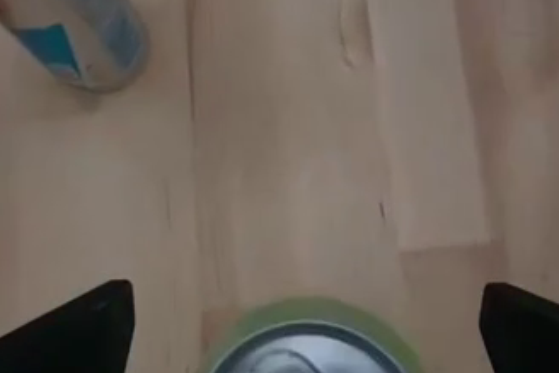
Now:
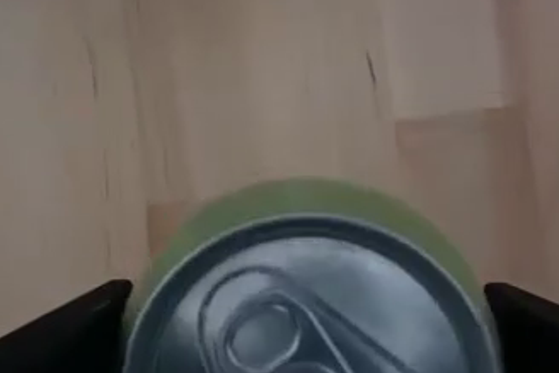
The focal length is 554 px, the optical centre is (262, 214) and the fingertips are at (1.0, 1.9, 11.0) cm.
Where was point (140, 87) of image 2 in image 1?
[202, 217]
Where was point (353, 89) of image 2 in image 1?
[367, 224]
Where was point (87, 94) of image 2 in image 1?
[162, 224]
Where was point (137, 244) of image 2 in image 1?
[192, 342]
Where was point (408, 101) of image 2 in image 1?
[410, 235]
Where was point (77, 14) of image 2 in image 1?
[158, 160]
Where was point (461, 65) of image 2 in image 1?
[452, 208]
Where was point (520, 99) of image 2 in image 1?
[500, 237]
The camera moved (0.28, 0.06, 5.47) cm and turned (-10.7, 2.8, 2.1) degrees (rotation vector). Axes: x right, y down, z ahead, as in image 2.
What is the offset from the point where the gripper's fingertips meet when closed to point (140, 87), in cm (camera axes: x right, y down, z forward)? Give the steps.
Same point in image 1: (202, 217)
Lens distortion: small
With the camera's turn undone = (202, 217) rotated by (10.7, -2.8, -2.1) degrees = (171, 115)
Parallax in x = 171 - 140 = 31 px
Pixels from centre = 171 - 262 = -91 px
Depth = (focal length * move right - pixels from centre * move ahead) / parallax = (554 * 0.28 - (-91) * 5.47) / 31 = (155.12 - (-497.77)) / 31 = 652.89 / 31 = 21.1 cm
Right of the camera = (x - centre x) * depth / focal length = (140 - 262) * 21.1 / 554 = -4.6 cm
Down from the camera = (y - centre y) * depth / focal length = (87 - 214) * 21.1 / 554 = -4.8 cm
Offset = (right, down, depth) - fingertips = (-4.6, -4.8, 21.1) - (1.0, 1.9, 11.0) = (-5.6, -6.7, 10.1) cm
If I closed now, would that point be between the fingertips? no
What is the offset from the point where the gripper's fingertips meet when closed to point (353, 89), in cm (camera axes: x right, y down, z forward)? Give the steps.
Same point in image 1: (367, 224)
Lens distortion: small
With the camera's turn undone = (367, 224) rotated by (10.7, -2.8, -2.1) degrees = (339, 117)
Parallax in y = 117 - 89 = 28 px
Pixels from centre = 117 - 214 = -97 px
Depth = (focal length * move down - pixels from centre * move ahead) / parallax = (554 * 0.06 - (-97) * 5.47) / 28 = (33.24 - (-530.59)) / 28 = 563.83 / 28 = 20.1 cm
Right of the camera = (x - centre x) * depth / focal length = (353 - 262) * 20.1 / 554 = 3.3 cm
Down from the camera = (y - centre y) * depth / focal length = (89 - 214) * 20.1 / 554 = -4.5 cm
Offset = (right, down, depth) - fingertips = (3.3, -4.5, 20.1) - (1.0, 1.9, 11.0) = (2.3, -6.4, 9.1) cm
If I closed now, would that point be between the fingertips? no
